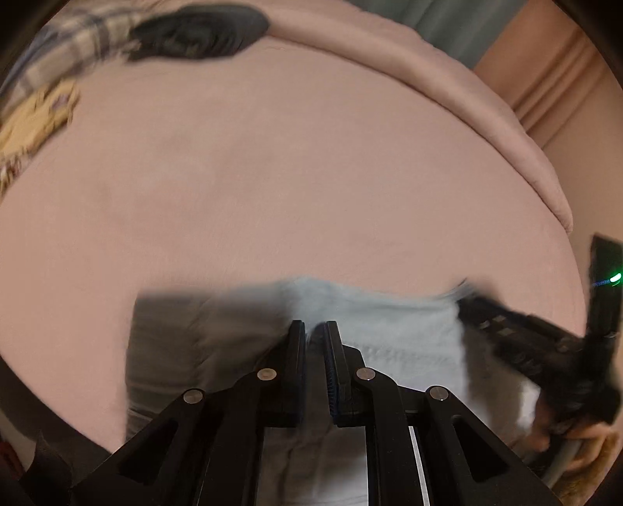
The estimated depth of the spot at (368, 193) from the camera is 0.200 meters.
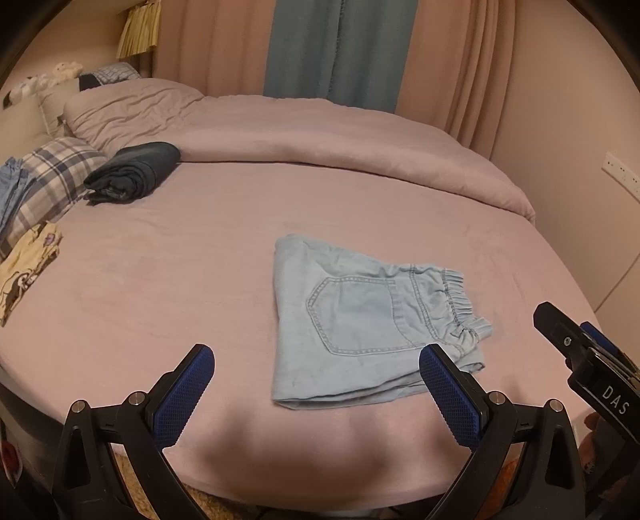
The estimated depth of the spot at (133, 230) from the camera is 0.361 meters.
